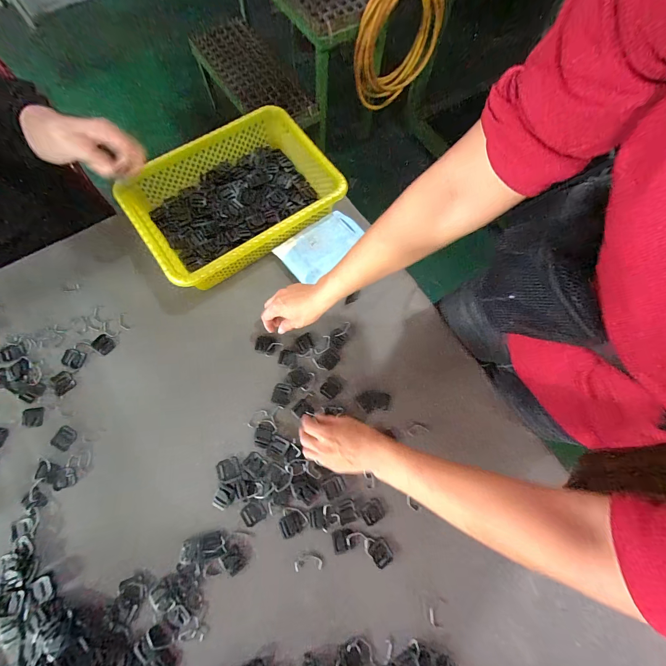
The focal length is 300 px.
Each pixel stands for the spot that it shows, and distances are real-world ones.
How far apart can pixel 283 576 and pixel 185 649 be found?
0.516 feet

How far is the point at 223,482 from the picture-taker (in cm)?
47.7

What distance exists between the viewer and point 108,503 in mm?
464

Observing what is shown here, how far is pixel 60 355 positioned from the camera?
525 millimetres

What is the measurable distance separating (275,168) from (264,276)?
0.234m

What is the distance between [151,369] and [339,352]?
339 millimetres

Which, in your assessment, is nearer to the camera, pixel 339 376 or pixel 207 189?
pixel 339 376

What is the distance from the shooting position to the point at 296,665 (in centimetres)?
41.7

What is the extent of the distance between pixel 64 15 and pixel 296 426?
2.704 meters

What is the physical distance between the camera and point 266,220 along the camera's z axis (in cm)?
59.3

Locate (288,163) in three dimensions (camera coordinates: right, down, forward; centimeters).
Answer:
(-9.5, -36.1, 63.6)

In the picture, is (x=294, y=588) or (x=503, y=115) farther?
(x=294, y=588)

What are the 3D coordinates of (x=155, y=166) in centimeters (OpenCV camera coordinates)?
(-32.4, -30.3, 54.3)

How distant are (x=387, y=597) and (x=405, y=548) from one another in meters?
0.069

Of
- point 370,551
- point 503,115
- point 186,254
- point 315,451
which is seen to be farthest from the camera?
point 186,254

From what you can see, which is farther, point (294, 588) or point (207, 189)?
point (207, 189)

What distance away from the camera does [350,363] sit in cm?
54.6

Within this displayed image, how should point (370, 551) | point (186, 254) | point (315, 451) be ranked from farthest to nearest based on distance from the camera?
point (186, 254) → point (370, 551) → point (315, 451)

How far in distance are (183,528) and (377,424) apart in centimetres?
34.3

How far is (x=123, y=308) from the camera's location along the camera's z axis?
0.544 metres

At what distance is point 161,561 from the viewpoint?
0.444 meters

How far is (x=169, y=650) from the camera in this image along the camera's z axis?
41.7 centimetres

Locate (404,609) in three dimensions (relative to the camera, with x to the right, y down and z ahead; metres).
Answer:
(0.105, 0.407, 0.441)
